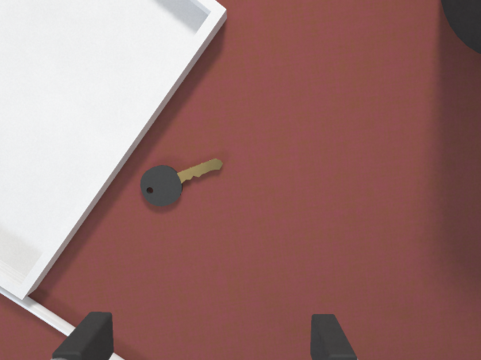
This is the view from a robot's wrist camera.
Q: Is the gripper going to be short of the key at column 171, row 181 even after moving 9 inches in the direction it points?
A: Nope.
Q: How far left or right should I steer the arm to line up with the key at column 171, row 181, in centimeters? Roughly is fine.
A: left by 3
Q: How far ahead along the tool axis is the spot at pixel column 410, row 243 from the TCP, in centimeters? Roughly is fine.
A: 10
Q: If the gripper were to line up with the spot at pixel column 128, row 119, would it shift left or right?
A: left
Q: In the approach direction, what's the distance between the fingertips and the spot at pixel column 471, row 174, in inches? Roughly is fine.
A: 4
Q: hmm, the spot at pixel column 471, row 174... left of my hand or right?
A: right
